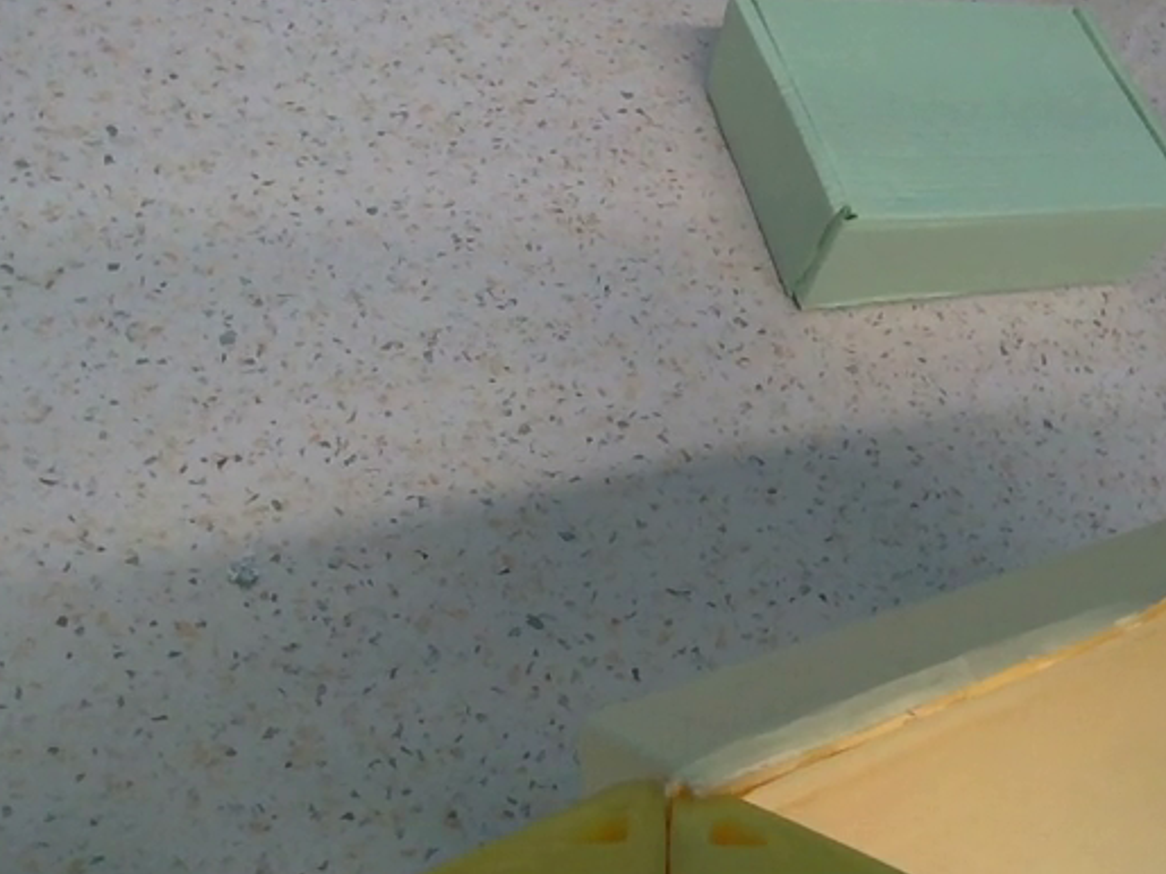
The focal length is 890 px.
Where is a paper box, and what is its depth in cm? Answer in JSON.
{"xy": [1074, 739], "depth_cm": 13.3}
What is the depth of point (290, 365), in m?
0.245
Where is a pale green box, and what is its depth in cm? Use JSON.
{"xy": [927, 150], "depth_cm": 28.6}
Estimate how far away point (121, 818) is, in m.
0.189
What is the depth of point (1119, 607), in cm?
12.9
